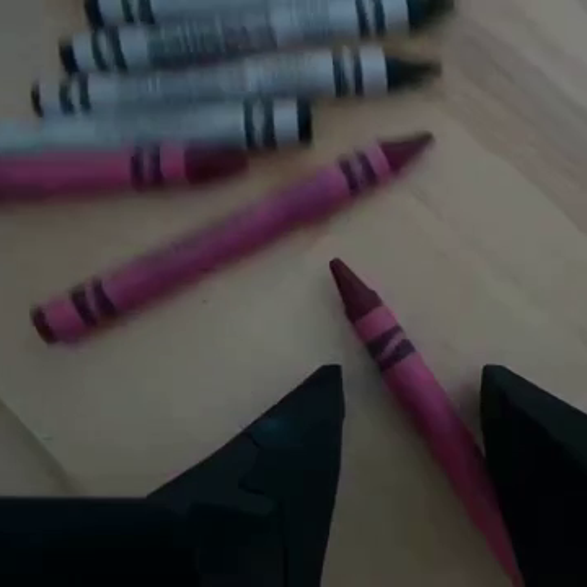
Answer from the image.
Question: If the purple-magenta crayon at (49, 176) were moved halfway toward the magenta crayon at (168, 268), would it then be left of the magenta crayon at (168, 268) in the camera's view?
Answer: yes

Question: If the purple-magenta crayon at (49, 176) were shoved sideways into the grey crayon at (251, 124), which side of the purple-magenta crayon at (49, 176) would take the hit, right or left, as the camera sees it?
Answer: right

Question: Cutting the print down the middle and keeping only the left piece, would you still have most of the magenta crayon at (168, 268)?
Answer: yes

